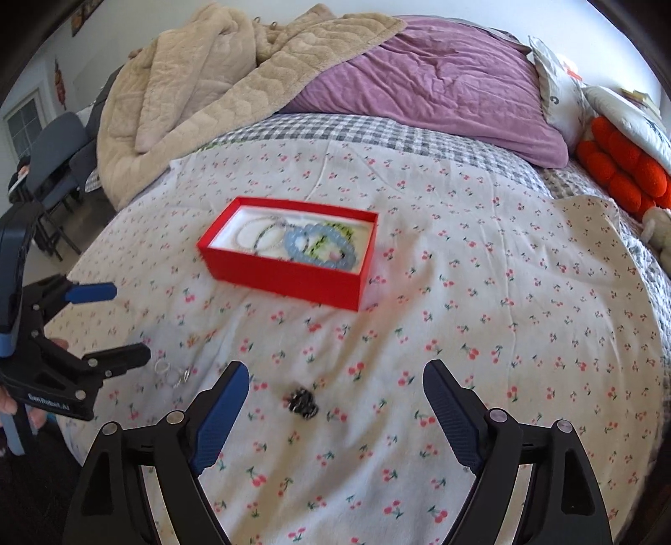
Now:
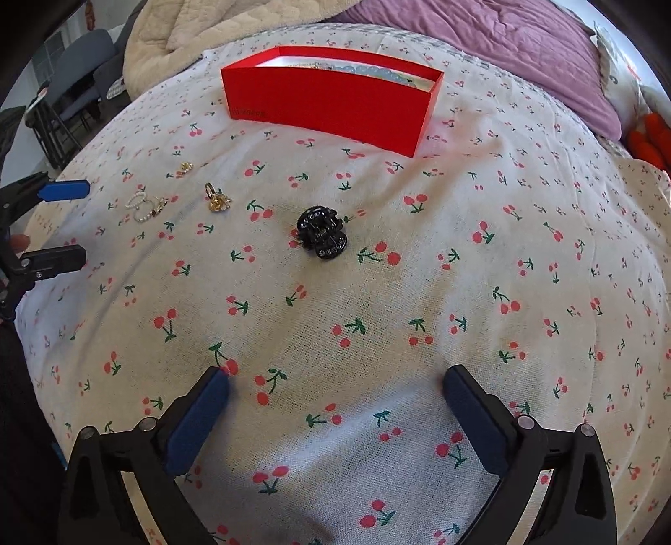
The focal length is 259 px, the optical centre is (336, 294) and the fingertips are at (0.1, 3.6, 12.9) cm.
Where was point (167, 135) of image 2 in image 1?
[165, 295]
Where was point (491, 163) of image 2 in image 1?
[419, 304]
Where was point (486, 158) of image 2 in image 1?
[416, 298]
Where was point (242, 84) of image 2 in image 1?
[218, 260]
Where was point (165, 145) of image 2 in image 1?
[168, 312]
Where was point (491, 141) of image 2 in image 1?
[424, 266]
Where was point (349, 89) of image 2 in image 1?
[301, 274]
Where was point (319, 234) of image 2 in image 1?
[300, 404]
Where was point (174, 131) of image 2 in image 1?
[170, 291]
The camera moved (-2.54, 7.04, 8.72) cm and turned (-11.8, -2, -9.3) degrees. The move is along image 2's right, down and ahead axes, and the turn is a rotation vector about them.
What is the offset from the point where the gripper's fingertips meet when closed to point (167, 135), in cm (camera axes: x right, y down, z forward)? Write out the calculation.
Match in image 1: (165, 295)
Lens distortion: too large to triangulate
Depth by eye ≈ 17.7 cm
Right of the camera ≈ -16.7 cm
Down from the camera ≈ -15.7 cm
From the fingertips = (right, down, depth) - fingertips = (-16.7, -15.7, 17.7) - (0.1, 3.6, 12.9) = (-16.8, -19.3, 4.8) cm
Between the fingers? no
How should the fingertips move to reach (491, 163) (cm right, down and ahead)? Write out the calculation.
Match in image 1: (419, 304)
Lens distortion: too large to triangulate
Depth by eye ≈ 14.7 cm
Right of the camera ≈ 11.3 cm
Down from the camera ≈ -9.6 cm
From the fingertips = (right, down, depth) - fingertips = (11.3, -9.6, 14.7) - (0.1, 3.6, 12.9) = (11.2, -13.2, 1.8) cm
Between the fingers? no
